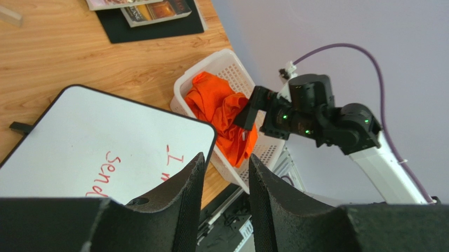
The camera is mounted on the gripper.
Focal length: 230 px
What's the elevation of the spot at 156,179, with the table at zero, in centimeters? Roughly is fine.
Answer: Around 16 centimetres.
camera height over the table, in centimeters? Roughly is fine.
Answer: Around 51 centimetres.
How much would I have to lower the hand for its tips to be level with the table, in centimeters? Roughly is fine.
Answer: Around 40 centimetres.
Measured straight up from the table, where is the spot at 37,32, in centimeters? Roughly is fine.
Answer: Around 0 centimetres.
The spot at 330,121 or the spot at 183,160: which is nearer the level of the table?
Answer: The spot at 183,160.
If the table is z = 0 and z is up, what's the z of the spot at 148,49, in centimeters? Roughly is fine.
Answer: Around 0 centimetres.
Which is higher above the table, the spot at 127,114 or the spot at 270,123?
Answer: The spot at 270,123.
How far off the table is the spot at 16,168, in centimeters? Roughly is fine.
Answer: Around 4 centimetres.
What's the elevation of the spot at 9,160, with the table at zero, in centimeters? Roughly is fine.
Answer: Around 3 centimetres.
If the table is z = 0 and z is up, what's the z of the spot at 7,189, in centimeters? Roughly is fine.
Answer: Around 4 centimetres.
